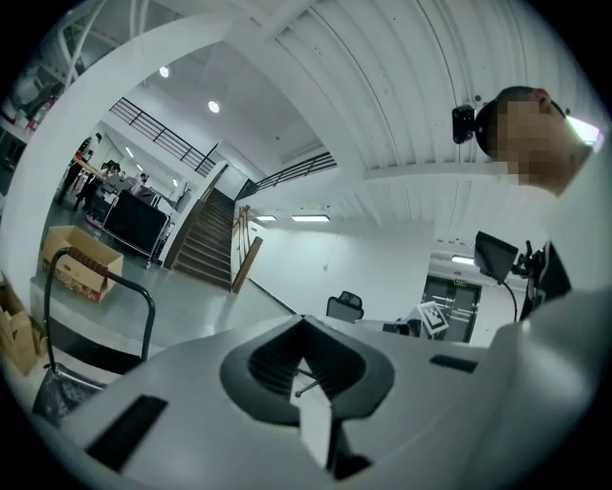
Input: What's the depth of the spot at <299, 235> in this frame?
Output: 4.25 meters.
Input: Say which is nearer to the lens: the spot at <289, 131> or the spot at <424, 153>.
Output: The spot at <424, 153>.
Input: the depth at the spot at <427, 292>?
Output: 3.53 meters.
